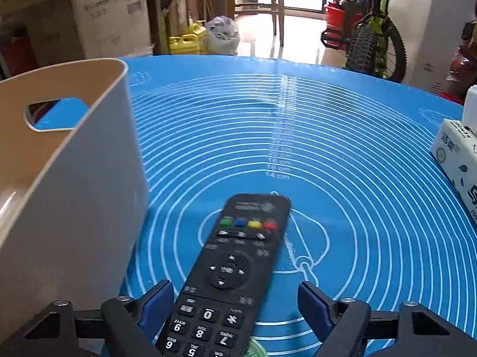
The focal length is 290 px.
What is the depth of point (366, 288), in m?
0.180
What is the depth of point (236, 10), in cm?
145.1
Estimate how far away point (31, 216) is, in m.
0.079
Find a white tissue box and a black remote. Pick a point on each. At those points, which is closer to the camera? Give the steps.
White tissue box: at (476, 176), depth: about 20.0 cm
Black remote: at (208, 327), depth: about 13.9 cm
Comparison: 13.9 < 20.0
Closer: black remote
